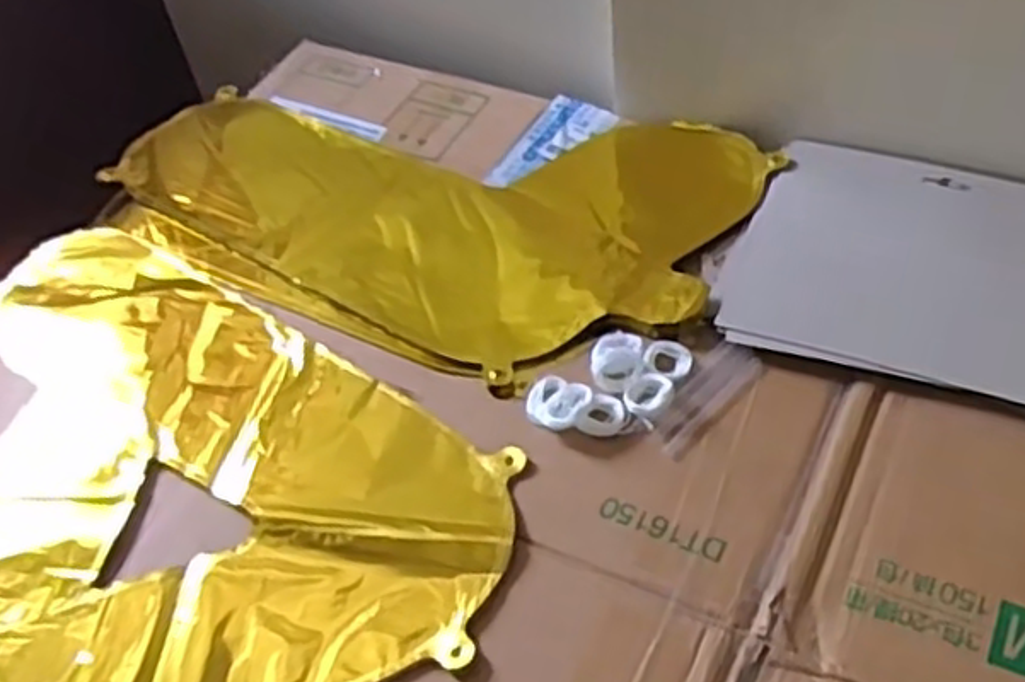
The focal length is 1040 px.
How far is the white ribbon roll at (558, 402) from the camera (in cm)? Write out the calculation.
Opposite edges: (528, 389), (583, 405)
Actual span ≈ 3.0 cm
Span in pixels = √((583 − 528)² + (405 − 389)²) = 57 px
Depth = focal length × actual span / span in pixels = 1040 × 3.0 / 57 = 54.7 cm
